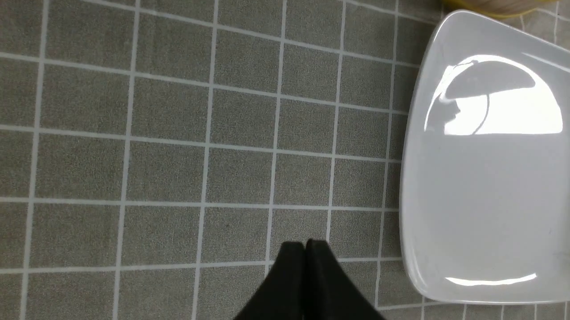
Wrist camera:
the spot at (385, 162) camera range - 32.6 centimeters
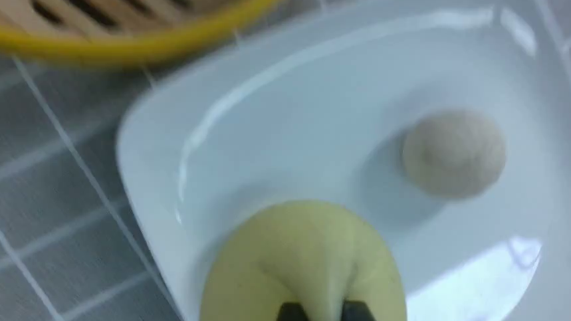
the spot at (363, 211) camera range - 31.8 centimeters
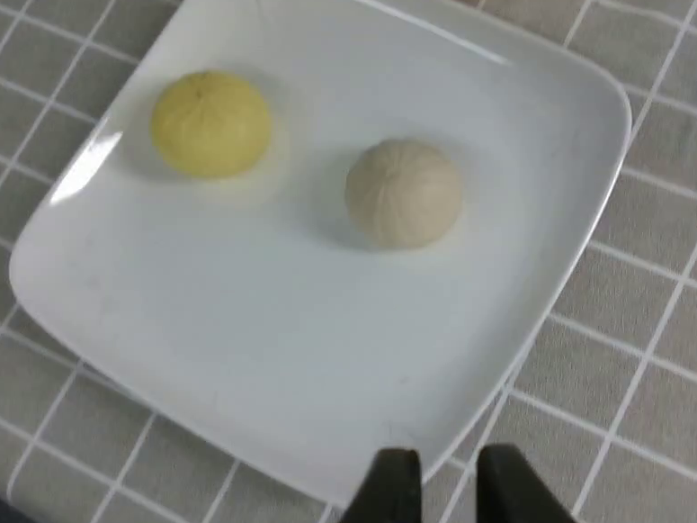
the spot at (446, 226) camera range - 37.0 centimeters
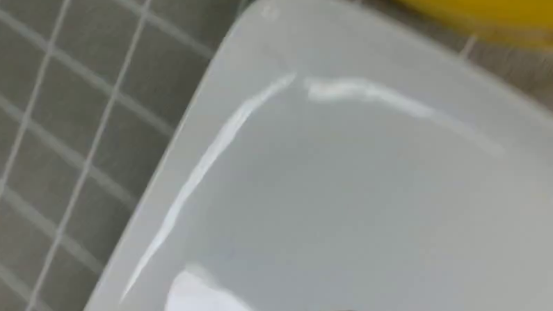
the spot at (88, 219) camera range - 35.6 centimeters
